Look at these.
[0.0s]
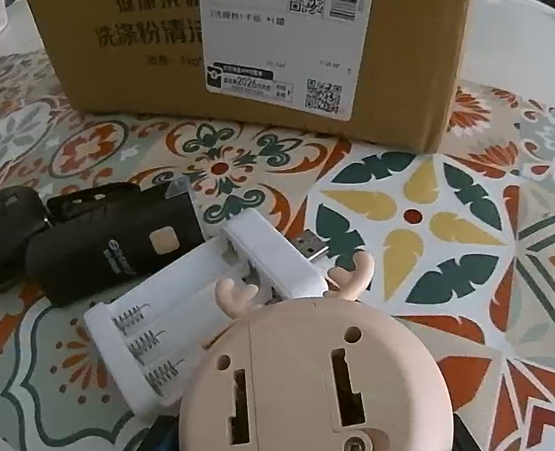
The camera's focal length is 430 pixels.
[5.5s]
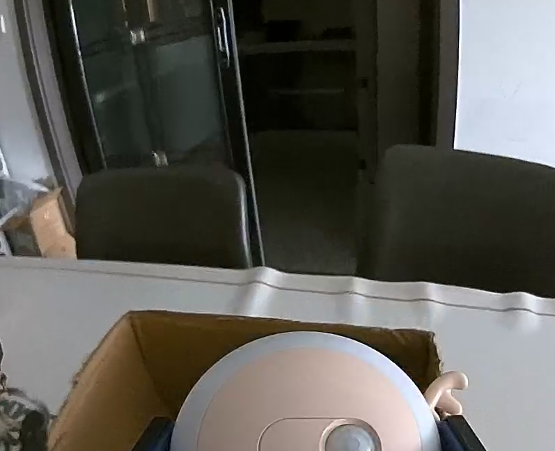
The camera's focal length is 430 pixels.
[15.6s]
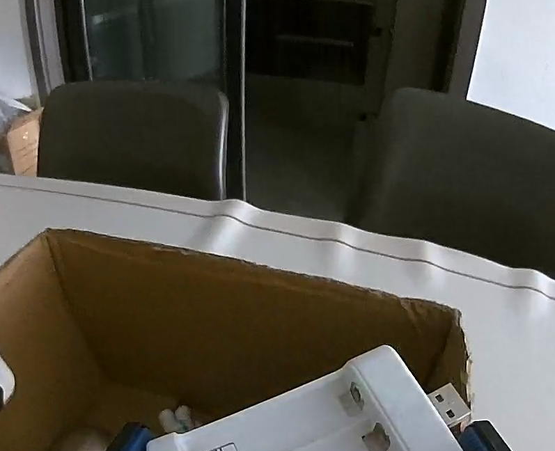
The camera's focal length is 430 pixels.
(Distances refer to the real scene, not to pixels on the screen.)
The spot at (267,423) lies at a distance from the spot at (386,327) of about 10.2 centimetres.
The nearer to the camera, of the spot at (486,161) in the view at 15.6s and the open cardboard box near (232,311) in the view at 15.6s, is the open cardboard box near (232,311) in the view at 15.6s.
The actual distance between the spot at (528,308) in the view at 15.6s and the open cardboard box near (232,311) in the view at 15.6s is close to 34.0 centimetres.
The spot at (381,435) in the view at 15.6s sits 10.3 centimetres from the camera.
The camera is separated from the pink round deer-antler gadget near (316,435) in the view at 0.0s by 8.6 centimetres.
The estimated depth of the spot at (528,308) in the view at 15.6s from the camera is 39.4 centimetres.
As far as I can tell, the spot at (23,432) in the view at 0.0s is 12.6 centimetres from the camera.
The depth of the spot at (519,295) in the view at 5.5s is 50.7 centimetres.
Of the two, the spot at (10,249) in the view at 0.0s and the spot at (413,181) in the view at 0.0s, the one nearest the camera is the spot at (10,249) in the view at 0.0s.
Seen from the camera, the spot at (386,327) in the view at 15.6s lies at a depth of 19.4 centimetres.
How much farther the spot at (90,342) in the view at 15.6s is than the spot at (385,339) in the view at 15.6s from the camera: 8.3 centimetres.
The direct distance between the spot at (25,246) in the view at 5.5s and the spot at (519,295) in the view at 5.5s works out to 195.1 centimetres.
